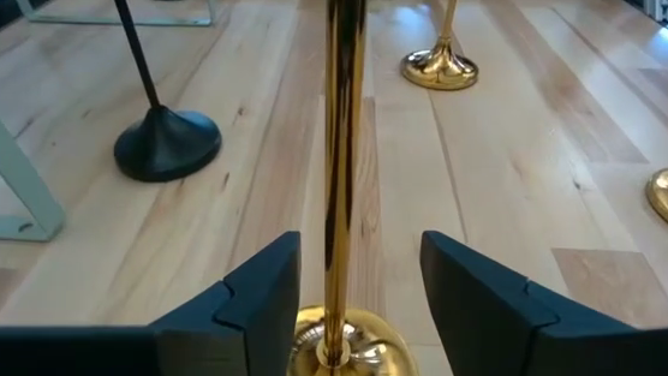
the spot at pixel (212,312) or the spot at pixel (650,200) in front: The spot at pixel (212,312)
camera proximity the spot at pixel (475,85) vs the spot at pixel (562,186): The spot at pixel (562,186)
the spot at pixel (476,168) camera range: 26 cm
